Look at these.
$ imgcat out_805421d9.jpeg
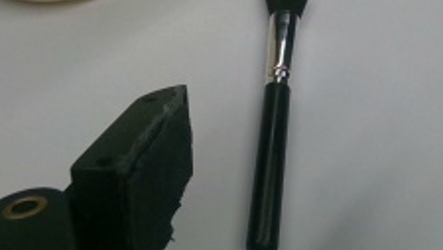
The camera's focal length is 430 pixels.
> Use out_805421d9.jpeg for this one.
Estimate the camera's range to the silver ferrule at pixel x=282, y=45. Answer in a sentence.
Looking through the camera, the silver ferrule at pixel x=282, y=45 is about 20.6 cm away.
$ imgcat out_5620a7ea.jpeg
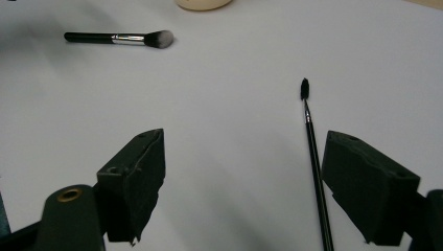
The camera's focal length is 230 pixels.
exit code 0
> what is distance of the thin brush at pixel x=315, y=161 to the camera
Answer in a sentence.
The z-distance from the camera to the thin brush at pixel x=315, y=161 is 17.0 cm.
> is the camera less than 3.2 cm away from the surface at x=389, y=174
no
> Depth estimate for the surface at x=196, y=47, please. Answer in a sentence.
The camera is separated from the surface at x=196, y=47 by 27.9 cm.
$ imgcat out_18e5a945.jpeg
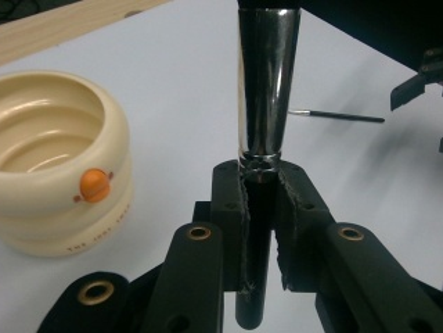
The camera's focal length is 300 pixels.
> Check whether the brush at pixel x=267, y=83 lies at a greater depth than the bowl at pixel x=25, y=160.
no
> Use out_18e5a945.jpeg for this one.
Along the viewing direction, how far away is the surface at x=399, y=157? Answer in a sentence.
The surface at x=399, y=157 has a depth from the camera of 36.8 cm.
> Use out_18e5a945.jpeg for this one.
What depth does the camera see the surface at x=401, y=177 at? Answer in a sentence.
As far as I can tell, the surface at x=401, y=177 is 35.0 cm from the camera.
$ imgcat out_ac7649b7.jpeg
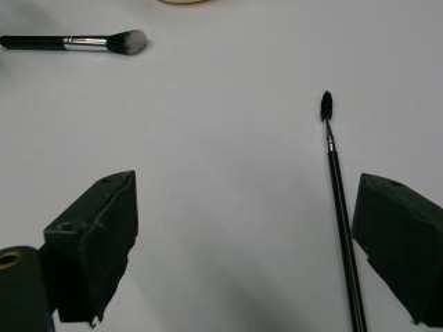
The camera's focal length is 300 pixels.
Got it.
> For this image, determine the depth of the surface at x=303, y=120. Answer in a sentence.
The camera sees the surface at x=303, y=120 at a depth of 20.6 cm.
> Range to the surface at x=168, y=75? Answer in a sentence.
From where the picture was taken, the surface at x=168, y=75 is about 25.1 cm away.
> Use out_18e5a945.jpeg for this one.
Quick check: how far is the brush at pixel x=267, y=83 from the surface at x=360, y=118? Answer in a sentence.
The vector from the brush at pixel x=267, y=83 to the surface at x=360, y=118 has a length of 36.2 cm.
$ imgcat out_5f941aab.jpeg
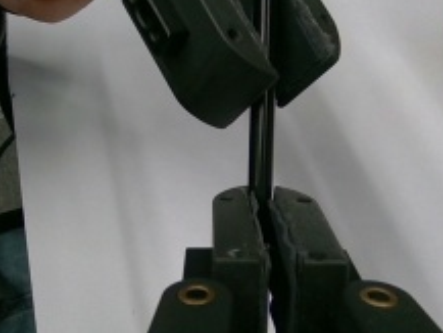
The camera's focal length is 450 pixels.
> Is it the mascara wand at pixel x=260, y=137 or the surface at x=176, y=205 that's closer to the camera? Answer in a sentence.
In the comparison between the mascara wand at pixel x=260, y=137 and the surface at x=176, y=205, the closer to the camera is the mascara wand at pixel x=260, y=137.
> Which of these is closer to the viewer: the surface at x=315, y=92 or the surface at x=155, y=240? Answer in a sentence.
In this photo, of the surface at x=315, y=92 and the surface at x=155, y=240, the one closer to the camera is the surface at x=155, y=240.
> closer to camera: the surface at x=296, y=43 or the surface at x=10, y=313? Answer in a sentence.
Of the surface at x=296, y=43 and the surface at x=10, y=313, the camera is closer to the surface at x=296, y=43.
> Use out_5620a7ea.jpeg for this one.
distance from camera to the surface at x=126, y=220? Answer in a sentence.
The camera is separated from the surface at x=126, y=220 by 6.7 cm.
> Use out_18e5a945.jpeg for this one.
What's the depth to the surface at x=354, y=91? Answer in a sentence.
The range from the camera to the surface at x=354, y=91 is 42.6 cm.
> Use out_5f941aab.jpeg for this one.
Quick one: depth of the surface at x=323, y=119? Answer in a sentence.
In camera coordinates, the surface at x=323, y=119 has a depth of 26.0 cm.
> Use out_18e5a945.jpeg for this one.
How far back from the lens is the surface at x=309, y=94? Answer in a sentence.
Relative to the camera, the surface at x=309, y=94 sits at a depth of 40.3 cm.
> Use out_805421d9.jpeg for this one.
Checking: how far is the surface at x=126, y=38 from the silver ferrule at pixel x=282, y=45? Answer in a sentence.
The surface at x=126, y=38 and the silver ferrule at pixel x=282, y=45 are 8.0 cm apart.
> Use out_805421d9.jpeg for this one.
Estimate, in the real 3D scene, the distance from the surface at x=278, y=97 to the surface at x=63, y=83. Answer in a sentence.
The surface at x=278, y=97 and the surface at x=63, y=83 sit about 10.2 cm from each other.
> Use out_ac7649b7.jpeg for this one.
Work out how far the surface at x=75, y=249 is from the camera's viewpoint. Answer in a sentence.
The range from the camera to the surface at x=75, y=249 is 6.4 cm.
